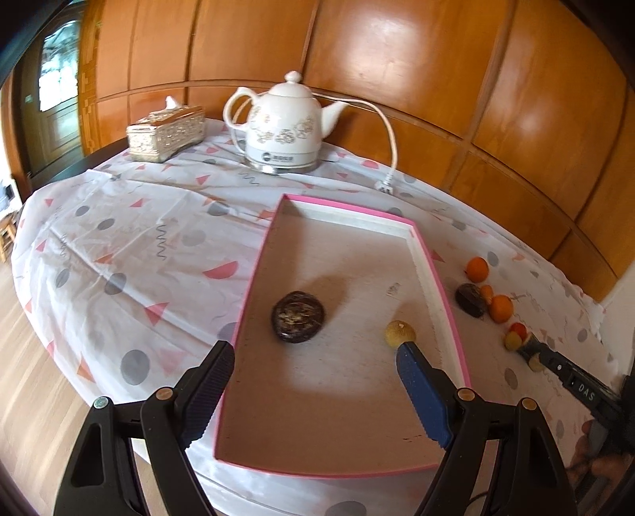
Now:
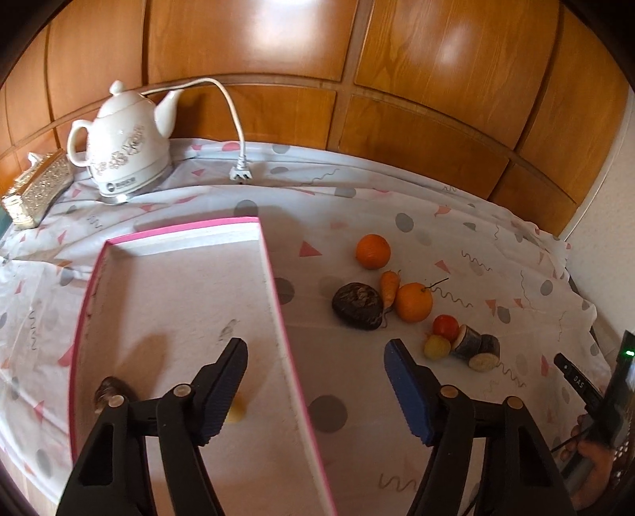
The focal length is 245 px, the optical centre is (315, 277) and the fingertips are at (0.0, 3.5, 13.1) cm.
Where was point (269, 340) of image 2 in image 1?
[422, 303]
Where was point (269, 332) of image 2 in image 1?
[421, 298]
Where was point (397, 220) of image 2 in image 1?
[488, 256]
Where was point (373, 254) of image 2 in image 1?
[479, 270]
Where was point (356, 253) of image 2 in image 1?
[467, 268]
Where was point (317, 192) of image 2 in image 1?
[441, 219]
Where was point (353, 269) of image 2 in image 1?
[462, 277]
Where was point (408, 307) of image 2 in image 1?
[498, 310]
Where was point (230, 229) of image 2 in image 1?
[391, 224]
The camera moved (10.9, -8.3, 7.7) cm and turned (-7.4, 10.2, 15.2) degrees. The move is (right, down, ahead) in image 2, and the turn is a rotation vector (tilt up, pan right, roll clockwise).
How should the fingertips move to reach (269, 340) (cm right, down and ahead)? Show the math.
Same point in image 1: (422, 303)
Lens distortion: too large to triangulate
Depth ≈ 19.4 cm
Right of the camera ≈ -3.8 cm
Down from the camera ≈ 5.2 cm
Offset = (right, down, depth) − fingertips = (-3.8, 5.2, 19.4) − (0.0, 3.5, 13.1) = (-3.8, 1.7, 6.3) cm
Would the fingertips close on that exact spot? no
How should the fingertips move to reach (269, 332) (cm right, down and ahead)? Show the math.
Same point in image 1: (421, 298)
Lens distortion: too large to triangulate
Depth ≈ 19.8 cm
Right of the camera ≈ -3.8 cm
Down from the camera ≈ 4.6 cm
Offset = (right, down, depth) − fingertips = (-3.8, 4.6, 19.8) − (0.0, 3.5, 13.1) = (-3.8, 1.1, 6.7) cm
Would the fingertips close on that exact spot? no
